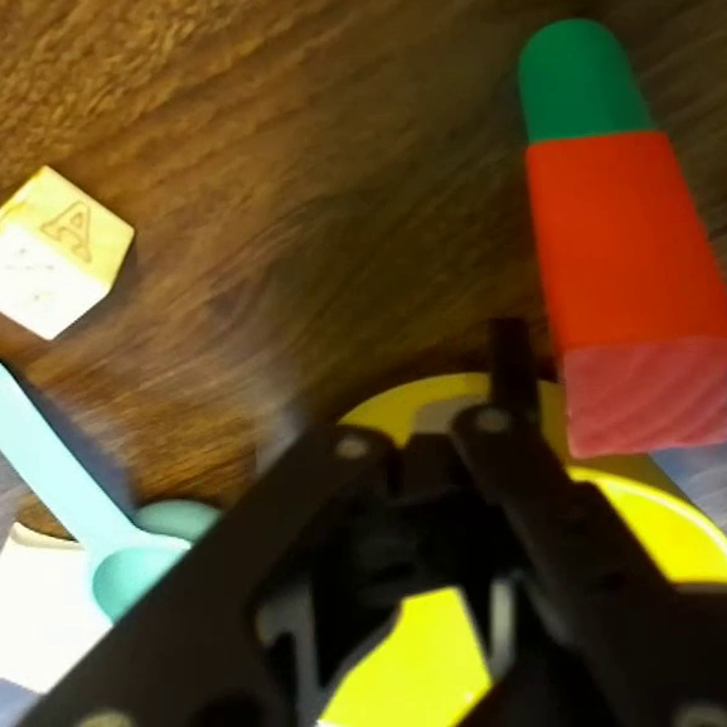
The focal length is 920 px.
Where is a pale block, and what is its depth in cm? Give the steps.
Pixel: (38, 269)
Opposite edges: (7, 316), (89, 197)
Size in the image = √((89 - 7)² + (316 - 197)²) = 145 px
True size ≈ 3.9 cm
Depth = focal length × true size / size in the image = 920 × 3.9 / 145 = 24.7 cm
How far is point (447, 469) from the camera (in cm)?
12.2
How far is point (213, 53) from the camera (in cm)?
24.0
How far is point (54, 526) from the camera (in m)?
0.367
